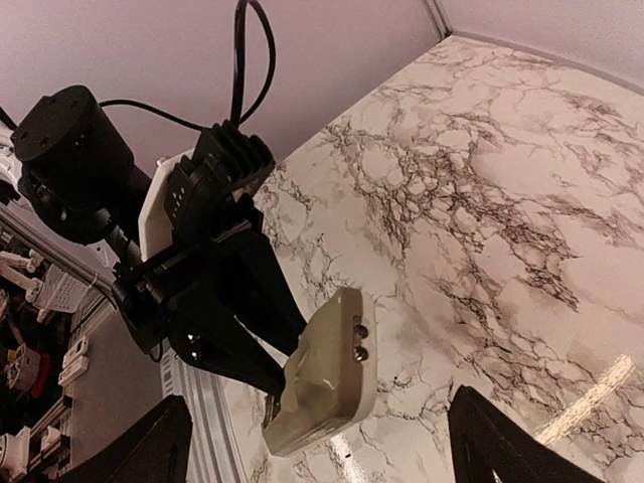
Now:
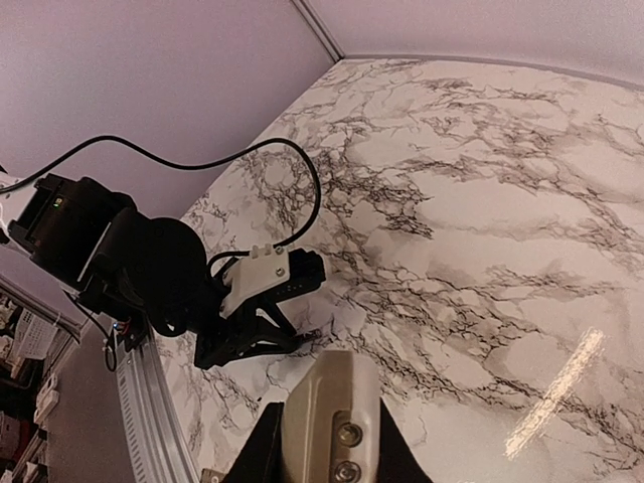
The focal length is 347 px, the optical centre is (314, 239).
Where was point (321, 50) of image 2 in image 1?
[426, 17]
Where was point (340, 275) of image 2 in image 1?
[465, 328]
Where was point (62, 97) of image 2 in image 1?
[120, 35]
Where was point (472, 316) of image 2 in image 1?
[605, 417]
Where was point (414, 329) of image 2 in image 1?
[544, 419]
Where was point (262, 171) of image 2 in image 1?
[358, 155]
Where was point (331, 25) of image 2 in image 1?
out of view
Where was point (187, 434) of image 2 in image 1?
[249, 467]
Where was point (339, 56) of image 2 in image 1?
[447, 30]
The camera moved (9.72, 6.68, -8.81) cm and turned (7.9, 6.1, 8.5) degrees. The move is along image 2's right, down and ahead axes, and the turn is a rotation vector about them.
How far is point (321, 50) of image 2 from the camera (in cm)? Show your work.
In image 1: (426, 17)
Lens distortion: too large to triangulate
Depth by eye ≈ 84.6 cm
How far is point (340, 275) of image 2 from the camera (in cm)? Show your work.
In image 1: (465, 328)
Lens distortion: too large to triangulate
Depth by eye ≈ 39.3 cm
